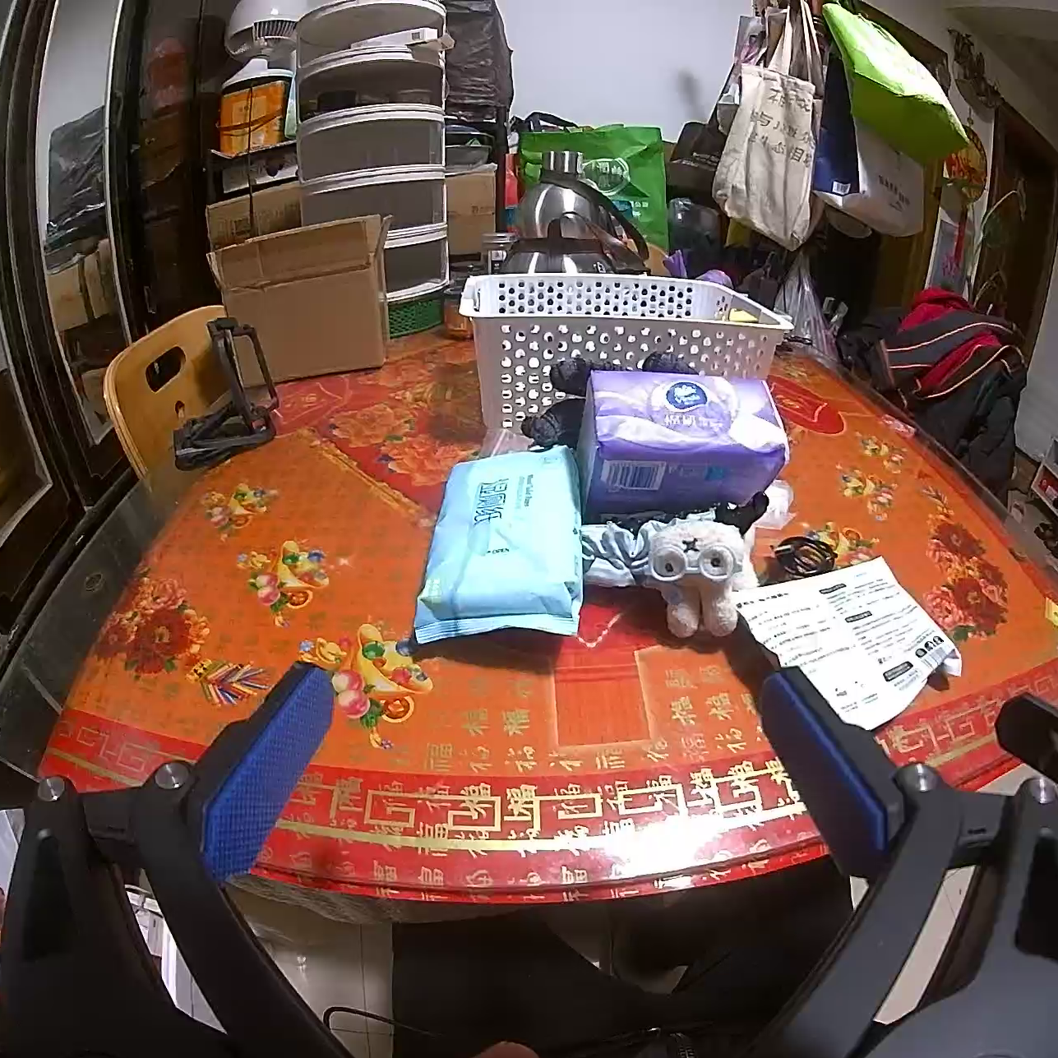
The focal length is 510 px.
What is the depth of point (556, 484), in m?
0.310
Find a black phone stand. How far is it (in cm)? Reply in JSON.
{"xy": [239, 399], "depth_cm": 41.8}
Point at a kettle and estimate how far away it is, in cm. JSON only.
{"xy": [561, 239], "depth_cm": 56.4}
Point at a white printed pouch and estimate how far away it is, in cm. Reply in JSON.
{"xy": [848, 634], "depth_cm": 25.4}
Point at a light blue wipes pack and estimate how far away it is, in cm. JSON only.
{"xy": [503, 552], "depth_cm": 27.1}
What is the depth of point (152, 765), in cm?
19.1
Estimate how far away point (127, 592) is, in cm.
28.9
